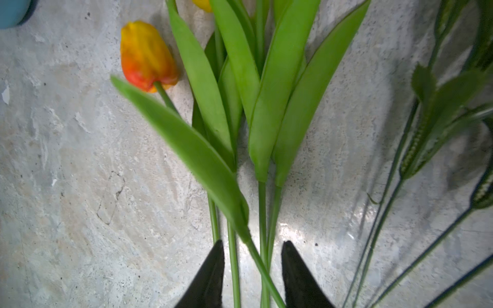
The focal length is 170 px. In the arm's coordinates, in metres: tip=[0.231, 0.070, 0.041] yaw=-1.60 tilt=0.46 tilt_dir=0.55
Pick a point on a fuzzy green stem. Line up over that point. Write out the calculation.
Fuzzy green stem: at (435, 243)
Where the gripper would land: (264, 222)
Gap right in the picture ≈ 0.107 m
Gap up in the picture ≈ -0.002 m
Picture right, in the arm's axes = (cos(yaw), sin(yaw)) = (cos(-1.60), sin(-1.60)) = (-0.029, -1.000)
Picture up, in the arm's axes = (-sin(yaw), cos(yaw)) = (1.000, -0.029)
Move = gap right × picture right + gap up × picture up = 0.107 × (-0.029, -1.000) + (-0.002) × (1.000, -0.029) = (-0.005, -0.107) m
Target = tip + move = (0.231, 0.070) + (-0.005, -0.107) = (0.226, -0.037) m
Length of the move = √((-0.005)² + (-0.107)²) = 0.107 m
Lined up to begin with (within 0.02 m)? 0.107 ≥ 0.02, so no
